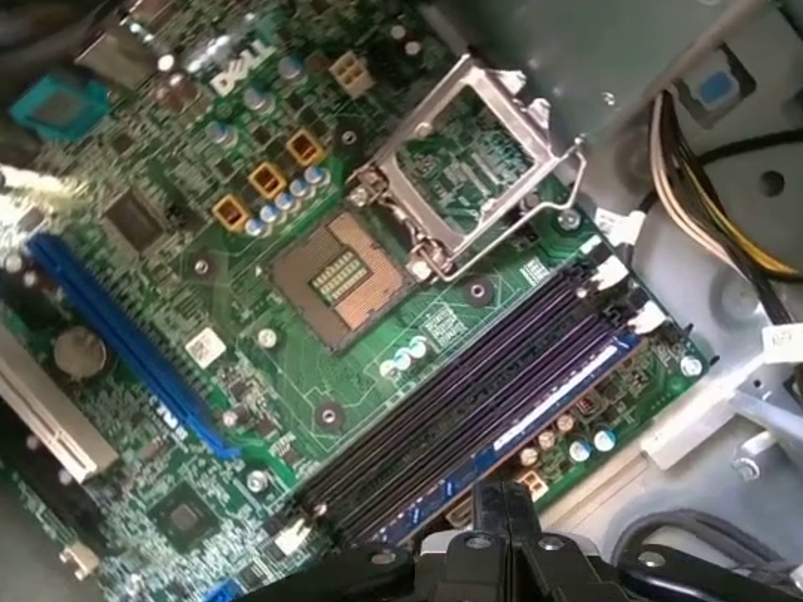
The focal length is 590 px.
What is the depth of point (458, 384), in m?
0.219
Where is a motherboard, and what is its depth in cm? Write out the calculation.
Pixel: (301, 298)
Edge pixels: (85, 87), (466, 515)
Span in pixels = sqrt((466 - 85)^2 + (515 - 87)^2) = 573 px
Real span: about 20.7 cm
Depth = focal length * real span / span in pixels = 590 * 20.7 / 573 = 21.3 cm
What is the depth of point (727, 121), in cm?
22.4
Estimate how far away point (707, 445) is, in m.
0.238
